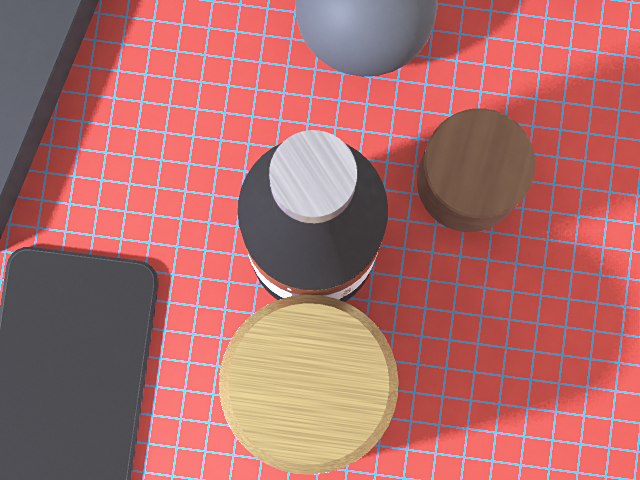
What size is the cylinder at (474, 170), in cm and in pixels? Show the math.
Actual size ≈ 4.9 cm
Edge pixels: (425, 150), (527, 191)
Size in the image = √((527 − 425)² + (191 − 150)²) = 110 px
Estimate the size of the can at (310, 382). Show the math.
Actual size ≈ 7.3 cm
Edge pixels: (245, 447), (372, 321)
Size in the image = √((372 − 245)² + (447 − 321)²) = 179 px
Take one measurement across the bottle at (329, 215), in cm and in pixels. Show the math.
Actual size ≈ 5.9 cm
Edge pixels: (237, 213), (387, 217)
Size in the image = √((387 − 237)² + (217 − 213)²) = 150 px
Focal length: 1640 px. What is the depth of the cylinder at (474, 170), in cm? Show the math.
Distance = focal length × actual size ÷ size in the image = 1640 × 4.9 ÷ 110 = 73.1 cm
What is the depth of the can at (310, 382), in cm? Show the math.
Distance = focal length × actual size ÷ size in the image = 1640 × 7.3 ÷ 179 = 66.9 cm
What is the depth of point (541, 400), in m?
0.780
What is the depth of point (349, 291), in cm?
73.1
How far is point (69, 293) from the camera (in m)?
0.776
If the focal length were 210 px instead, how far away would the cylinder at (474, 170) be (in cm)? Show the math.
Distance = focal length × actual size ÷ size in the image = 210 × 4.9 ÷ 110 = 9.4 cm
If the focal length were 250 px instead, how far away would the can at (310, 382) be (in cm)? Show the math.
Distance = focal length × actual size ÷ size in the image = 250 × 7.3 ÷ 179 = 10.2 cm
